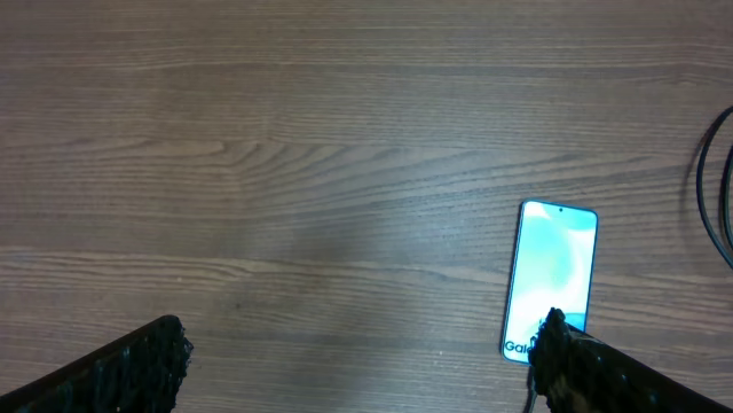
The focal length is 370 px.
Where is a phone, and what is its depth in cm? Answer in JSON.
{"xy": [558, 227], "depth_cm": 36.5}
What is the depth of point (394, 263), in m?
0.374
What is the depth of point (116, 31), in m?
0.413
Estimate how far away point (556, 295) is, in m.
0.358
